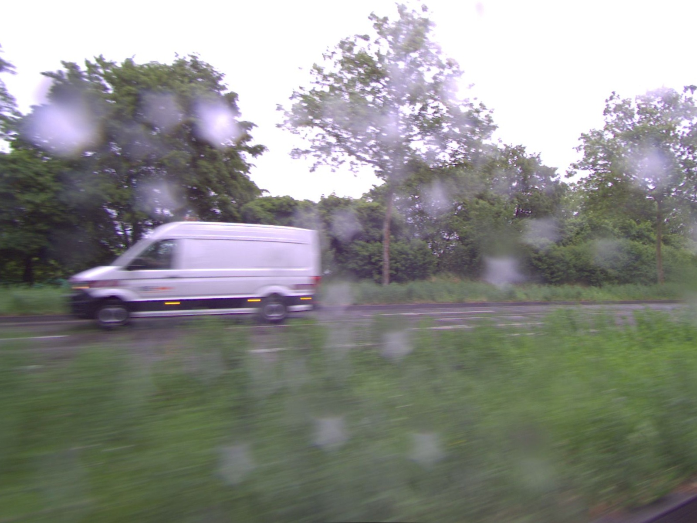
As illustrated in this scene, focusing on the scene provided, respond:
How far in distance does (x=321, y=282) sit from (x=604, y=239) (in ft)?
97.2

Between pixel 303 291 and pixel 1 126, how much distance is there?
13758 millimetres

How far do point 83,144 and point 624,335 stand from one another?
2276 cm

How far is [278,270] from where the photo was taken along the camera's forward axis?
11439 mm

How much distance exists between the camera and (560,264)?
1119 inches

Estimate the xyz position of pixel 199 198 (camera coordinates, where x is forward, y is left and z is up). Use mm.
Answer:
(25765, 8678, 3505)

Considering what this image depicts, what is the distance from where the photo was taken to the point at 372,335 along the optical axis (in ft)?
17.0

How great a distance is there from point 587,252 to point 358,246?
1742 cm

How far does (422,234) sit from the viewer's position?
32.1 m

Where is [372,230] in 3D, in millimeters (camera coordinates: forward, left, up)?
(26919, -1558, 1844)

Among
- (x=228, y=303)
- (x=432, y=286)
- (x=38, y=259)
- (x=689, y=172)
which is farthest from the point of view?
(x=38, y=259)

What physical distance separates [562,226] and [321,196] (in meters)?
23.7

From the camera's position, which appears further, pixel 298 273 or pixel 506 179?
pixel 506 179

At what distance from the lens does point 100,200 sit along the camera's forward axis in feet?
65.5

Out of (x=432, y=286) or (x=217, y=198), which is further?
(x=217, y=198)

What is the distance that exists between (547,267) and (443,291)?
14793mm

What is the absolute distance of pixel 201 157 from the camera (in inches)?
851

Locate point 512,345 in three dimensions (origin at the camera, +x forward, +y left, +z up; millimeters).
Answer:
(6049, -2377, -1165)

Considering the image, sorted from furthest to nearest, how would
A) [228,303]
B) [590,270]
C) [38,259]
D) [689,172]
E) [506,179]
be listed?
1. [506,179]
2. [590,270]
3. [38,259]
4. [689,172]
5. [228,303]

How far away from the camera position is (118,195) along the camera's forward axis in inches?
762

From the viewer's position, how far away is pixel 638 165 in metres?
21.0

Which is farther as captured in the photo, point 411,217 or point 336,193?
point 411,217

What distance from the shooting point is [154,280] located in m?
10.4
